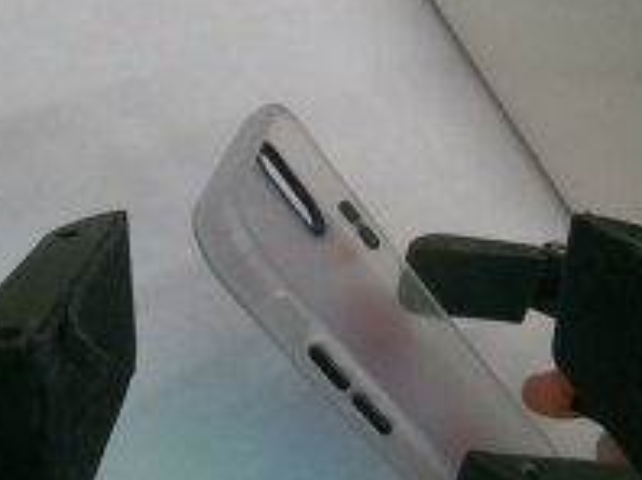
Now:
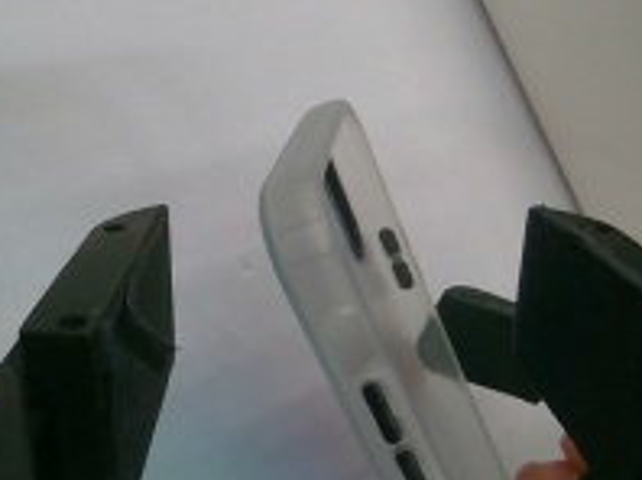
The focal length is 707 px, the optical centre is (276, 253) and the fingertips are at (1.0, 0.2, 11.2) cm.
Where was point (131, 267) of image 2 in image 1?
[77, 276]
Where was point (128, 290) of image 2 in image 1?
[71, 299]
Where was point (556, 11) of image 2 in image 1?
out of view
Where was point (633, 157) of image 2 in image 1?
[578, 106]
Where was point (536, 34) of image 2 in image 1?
[471, 0]
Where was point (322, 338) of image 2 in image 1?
[266, 320]
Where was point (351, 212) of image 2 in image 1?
[309, 194]
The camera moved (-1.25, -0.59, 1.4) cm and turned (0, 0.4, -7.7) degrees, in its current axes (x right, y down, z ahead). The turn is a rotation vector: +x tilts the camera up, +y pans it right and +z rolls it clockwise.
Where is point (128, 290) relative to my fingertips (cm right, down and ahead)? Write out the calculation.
In image 1: (71, 299)
Lens distortion: small
Corrected for the turn = (71, 299) rotated by (0, -0.4, 7.7) degrees = (61, 271)
Disparity in x = 61 - 128 = -67 px
Pixels from centre = 61 - 276 = -215 px
Depth = (focal length × move right - pixels from centre × move ahead) / disparity = (707 × (-1.25) - (-215) × 1.4) / (-67) = (-883.75 - (-301)) / (-67) = -582.75 / (-67) = 8.7 cm
Right of the camera = (x - centre x) × depth / focal length = (128 - 276) × 8.7 / 707 = -1.8 cm
Down from the camera = (y - centre y) × depth / focal length = (290 - 253) × 8.7 / 707 = 0.5 cm
Offset = (right, down, depth) - fingertips = (-1.8, 0.5, 8.7) - (1.0, 0.2, 11.2) = (-2.8, 0.3, -2.5) cm
Between the fingers? maybe
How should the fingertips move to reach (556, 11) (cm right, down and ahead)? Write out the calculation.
In image 1: out of view, so can't triangulate
Depth by eye ≈ 31.6 cm
Right of the camera = (x - centre x) × depth / focal length = (556 - 276) × 31.6 / 707 = 12.5 cm
Down from the camera = (y - centre y) × depth / focal length = (11 - 253) × 31.6 / 707 = -10.8 cm
Offset = (right, down, depth) - fingertips = (12.5, -10.8, 31.6) - (1.0, 0.2, 11.2) = (11.5, -11.0, 20.4) cm
Between the fingers? no
